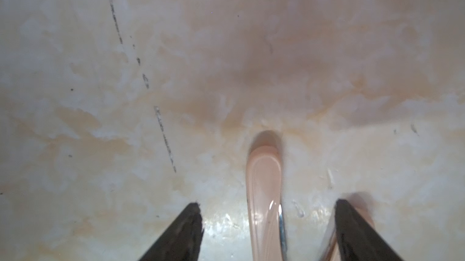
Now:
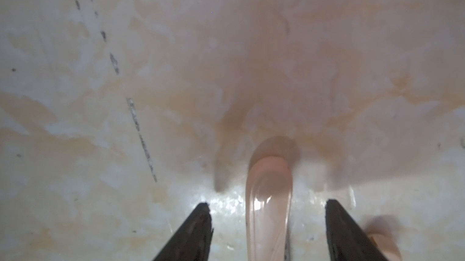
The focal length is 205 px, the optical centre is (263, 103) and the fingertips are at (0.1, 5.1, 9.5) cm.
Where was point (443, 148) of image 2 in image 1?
[398, 133]
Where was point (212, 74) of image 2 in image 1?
[218, 85]
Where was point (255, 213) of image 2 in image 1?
[254, 194]
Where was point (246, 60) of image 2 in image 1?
[242, 73]
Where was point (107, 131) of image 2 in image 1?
[138, 133]
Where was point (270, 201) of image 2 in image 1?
[266, 184]
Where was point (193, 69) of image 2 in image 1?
[203, 82]
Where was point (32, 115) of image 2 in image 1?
[82, 123]
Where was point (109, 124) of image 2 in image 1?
[140, 127]
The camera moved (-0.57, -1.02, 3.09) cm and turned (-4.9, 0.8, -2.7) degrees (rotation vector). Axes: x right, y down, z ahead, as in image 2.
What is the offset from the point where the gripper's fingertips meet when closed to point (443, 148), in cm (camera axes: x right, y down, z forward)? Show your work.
Same point in image 1: (398, 133)
Lens distortion: small
Without the rotation = (398, 133) rotated by (4.9, -0.8, 2.7) degrees = (391, 121)
Shift in x = 391 − 443 = -52 px
Pixels from centre = 391 − 263 = 128 px
Depth = (focal length × move right − pixels from centre × move ahead) / shift = (205 × (-0.57) − 128 × 3.09) / (-52) = (-116.85 − 395.52) / (-52) = -512.37 / (-52) = 9.9 cm
Right of the camera ≈ 8.7 cm
Down from the camera ≈ 2.0 cm
From the fingertips = (right, down, depth) − fingertips = (8.7, 2.0, 9.9) − (0.1, 5.1, 9.5) = (8.6, -3.1, 0.4) cm
Would closing now pinch that exact spot? no
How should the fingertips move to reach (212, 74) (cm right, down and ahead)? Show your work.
Same point in image 1: (218, 85)
Lens distortion: small
Without the rotation = (218, 85) rotated by (4.9, -0.8, 2.7) degrees = (216, 65)
Shift in y = 65 − 74 = -9 px, too small to triangulate
Depth by eye ≈ 9.4 cm
Right of the camera = (x − centre x) × depth / focal length = (212 − 263) × 9.4 / 205 = -2.3 cm
Down from the camera = (y − centre y) × depth / focal length = (74 − 103) × 9.4 / 205 = -1.3 cm
From the fingertips = (right, down, depth) − fingertips = (-2.3, -1.3, 9.4) − (0.1, 5.1, 9.5) = (-2.4, -6.4, -0.1) cm
Would closing now pinch that exact spot? no
